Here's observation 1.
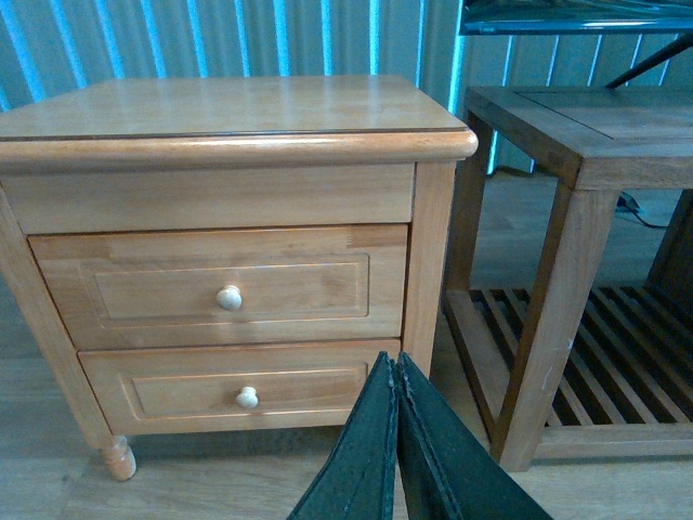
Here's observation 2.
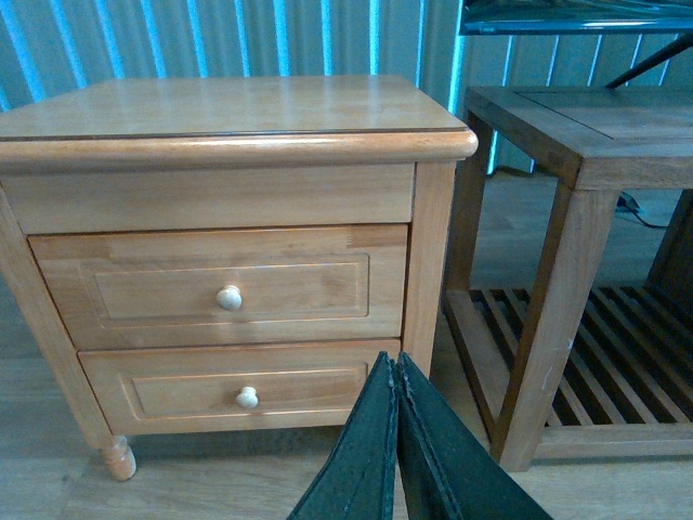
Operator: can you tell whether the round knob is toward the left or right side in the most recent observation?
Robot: left
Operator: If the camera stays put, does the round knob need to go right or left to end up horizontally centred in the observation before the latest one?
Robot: right
